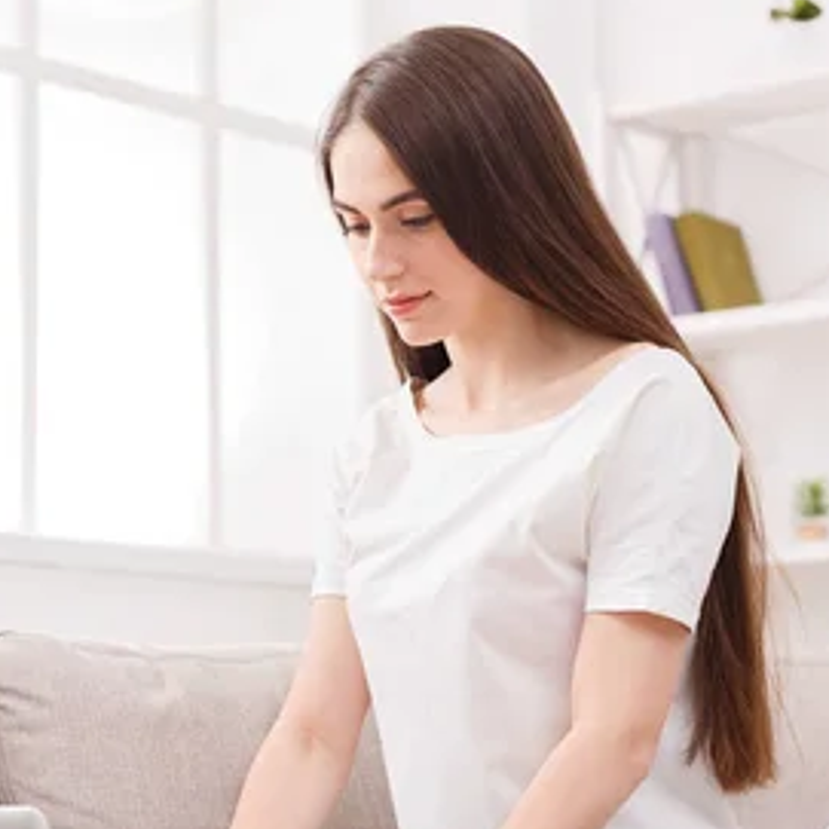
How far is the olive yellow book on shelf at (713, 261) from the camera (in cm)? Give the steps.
Edge pixels: (700, 211), (732, 309)
Real size ≈ 16.6 cm
Size in the image = √((732 − 700)² + (309 − 211)²) = 103 px
Focal length ≈ 2570 px
Depth = focal length × real size / size in the image = 2570 × 16.6 / 103 = 414.2 cm
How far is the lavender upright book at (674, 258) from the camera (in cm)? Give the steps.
Edge pixels: (653, 212), (686, 315)
Real size ≈ 17.5 cm
Size in the image = √((686 − 653)² + (315 − 212)²) = 108 px
Depth = focal length × real size / size in the image = 2570 × 17.5 / 108 = 416.4 cm
